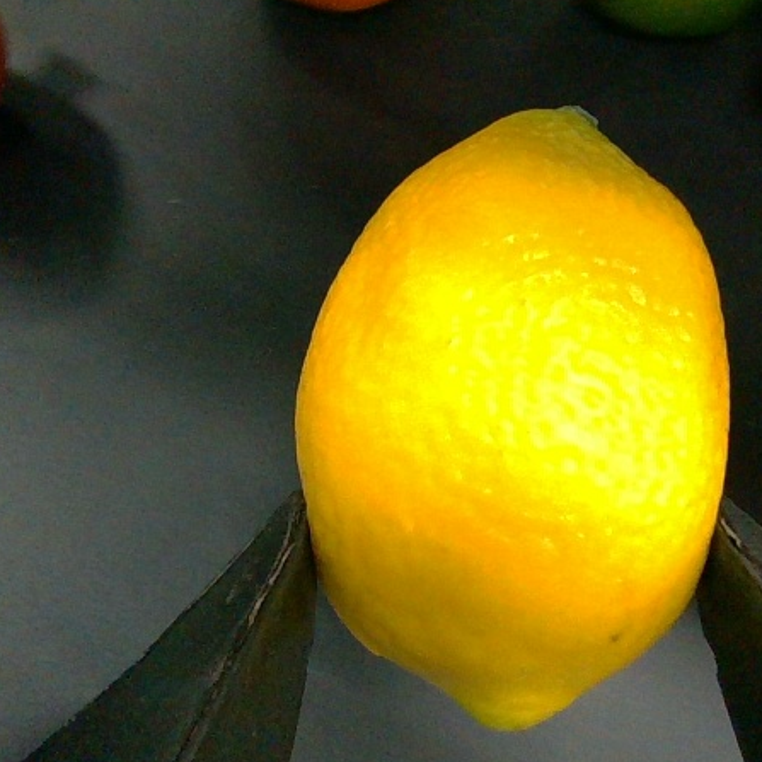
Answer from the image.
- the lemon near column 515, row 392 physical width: 6 cm
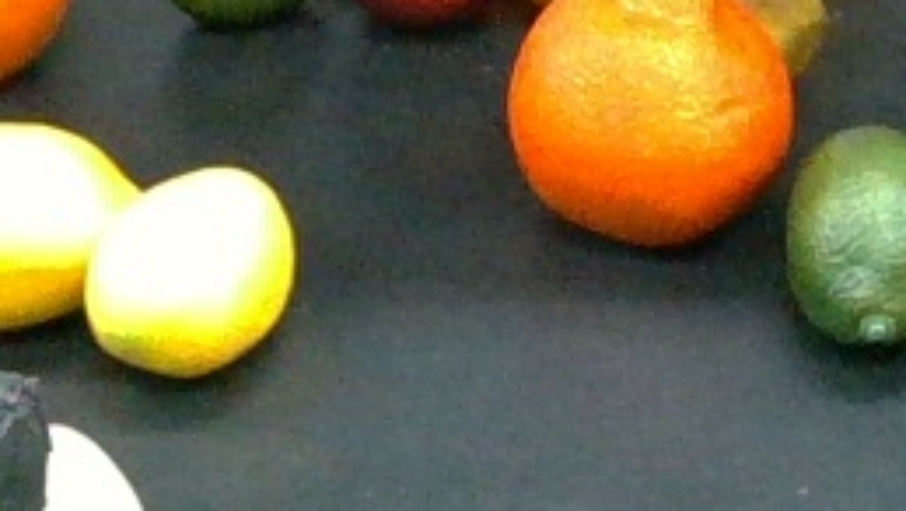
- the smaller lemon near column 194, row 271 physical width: 7 cm
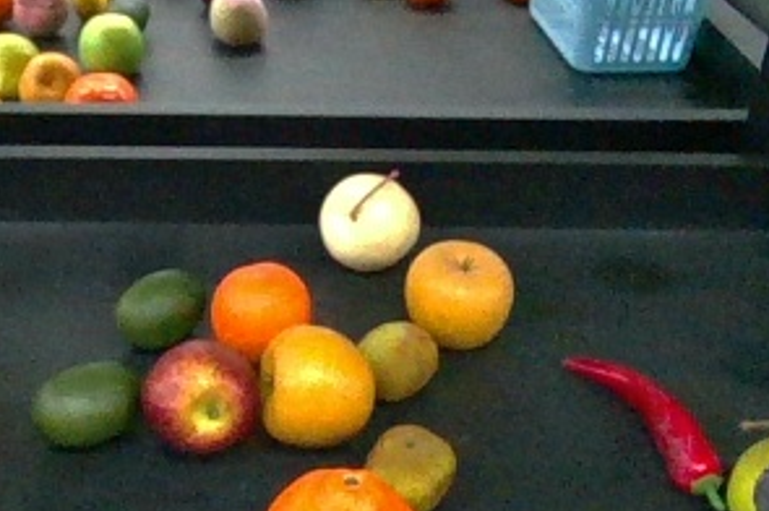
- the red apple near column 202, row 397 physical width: 8 cm
